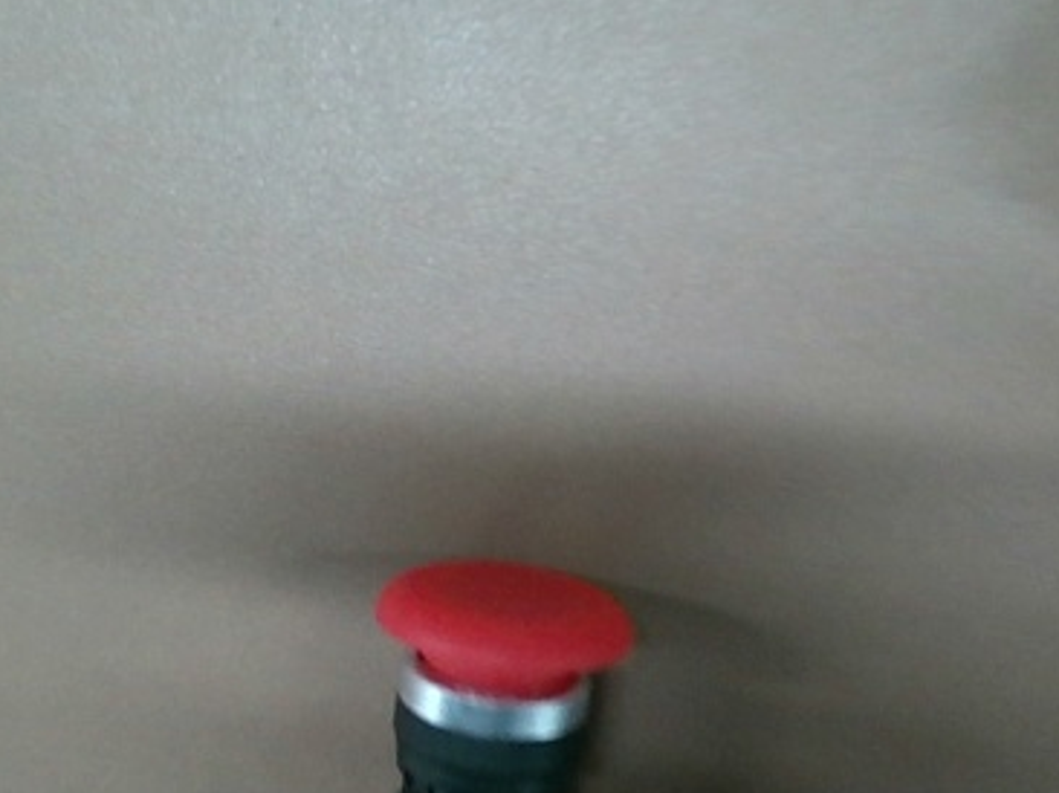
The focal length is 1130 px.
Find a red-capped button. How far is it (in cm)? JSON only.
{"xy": [510, 629], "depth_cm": 16.7}
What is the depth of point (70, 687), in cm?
19.3
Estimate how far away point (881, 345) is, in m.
0.178
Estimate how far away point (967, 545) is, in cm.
18.5
